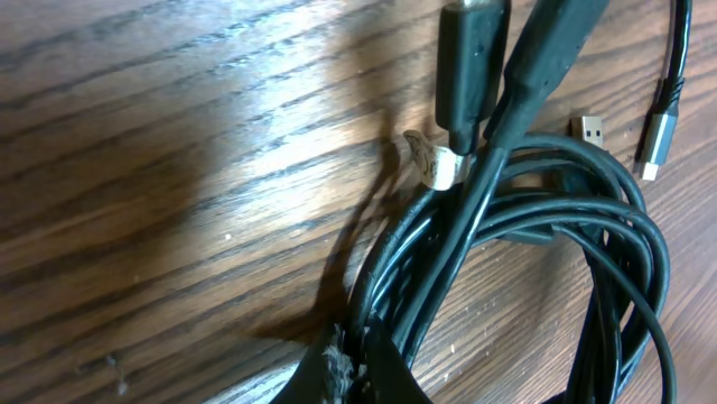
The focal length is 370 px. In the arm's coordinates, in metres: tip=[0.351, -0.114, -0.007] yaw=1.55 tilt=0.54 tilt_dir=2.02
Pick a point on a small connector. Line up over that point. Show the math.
Small connector: pixel (586, 125)
Going straight down, the gripper lands at: (346, 321)
Gap right in the image ≈ 0.093 m
Gap up in the image ≈ 0.053 m
Image right, in the arm's axes = (cos(yaw), sin(yaw)) = (cos(1.55), sin(1.55)) = (0.021, 1.000)
Image up, in the arm's axes = (-sin(yaw), cos(yaw)) = (-1.000, 0.021)
Move = gap right × image right + gap up × image up = 0.093 × (0.021, 1.000) + 0.053 × (-1.000, 0.021) = (-0.051, 0.094) m
New position = tip + move = (0.351, -0.114) + (-0.051, 0.094) = (0.300, -0.020) m
Distance to move = √((-0.051)² + 0.094²) = 0.107 m
Lined up before moving (within 0.02 m)? 0.107 ≥ 0.02, so no
